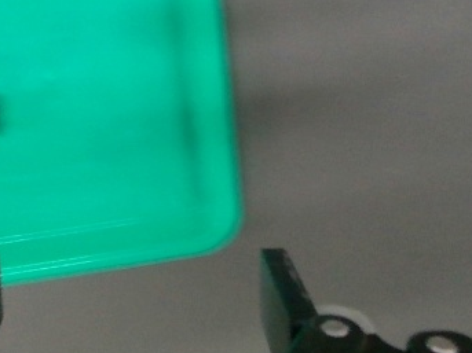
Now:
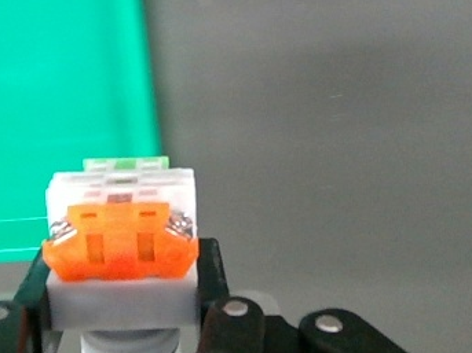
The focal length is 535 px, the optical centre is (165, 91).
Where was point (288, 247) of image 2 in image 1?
[354, 237]
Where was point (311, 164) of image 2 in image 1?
[377, 147]
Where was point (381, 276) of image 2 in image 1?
[446, 260]
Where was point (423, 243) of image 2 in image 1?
out of view
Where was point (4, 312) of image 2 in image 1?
on the gripper
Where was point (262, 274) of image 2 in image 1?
[328, 267]
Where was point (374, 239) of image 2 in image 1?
[439, 221]
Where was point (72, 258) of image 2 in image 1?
moved
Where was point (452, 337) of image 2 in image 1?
out of view
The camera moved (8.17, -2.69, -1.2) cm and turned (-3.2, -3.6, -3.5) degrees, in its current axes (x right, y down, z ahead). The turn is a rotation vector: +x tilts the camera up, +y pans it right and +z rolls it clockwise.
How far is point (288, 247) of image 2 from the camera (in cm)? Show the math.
In image 1: (354, 237)
Lens distortion: small
Without the rotation = (354, 237) rotated by (3.2, 3.6, 3.5) degrees = (381, 221)
Parallax in x = 381 - 288 = 93 px
Pixels from centre = 381 - 165 = 216 px
Depth = (focal length * move right - pixels from centre * move ahead) / parallax = (535 * 8.17 - 216 * (-1.2)) / 93 = (4370.95 - (-259.2)) / 93 = 4630.15 / 93 = 49.8 cm
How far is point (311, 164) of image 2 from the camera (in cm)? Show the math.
In image 1: (377, 147)
Lens distortion: small
Without the rotation = (377, 147) rotated by (3.2, 3.6, 3.5) degrees = (413, 132)
Parallax in x = 413 - 311 = 102 px
Pixels from centre = 413 - 165 = 248 px
Depth = (focal length * move right - pixels from centre * move ahead) / parallax = (535 * 8.17 - 248 * (-1.2)) / 102 = (4370.95 - (-297.6)) / 102 = 4668.55 / 102 = 45.8 cm
